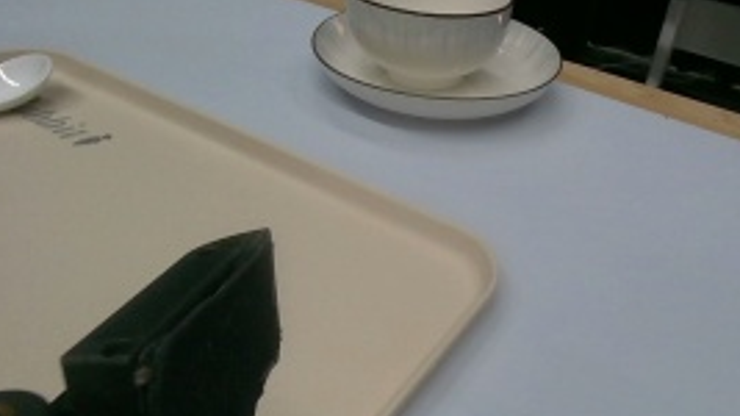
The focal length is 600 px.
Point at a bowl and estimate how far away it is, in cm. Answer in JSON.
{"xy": [394, 12], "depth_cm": 36.6}
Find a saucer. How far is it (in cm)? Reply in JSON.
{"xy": [508, 81], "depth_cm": 43.0}
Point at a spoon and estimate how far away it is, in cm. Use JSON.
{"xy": [6, 84], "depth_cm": 37.0}
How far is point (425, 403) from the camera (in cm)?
23.3
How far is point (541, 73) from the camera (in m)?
0.428
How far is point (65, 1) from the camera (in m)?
0.518
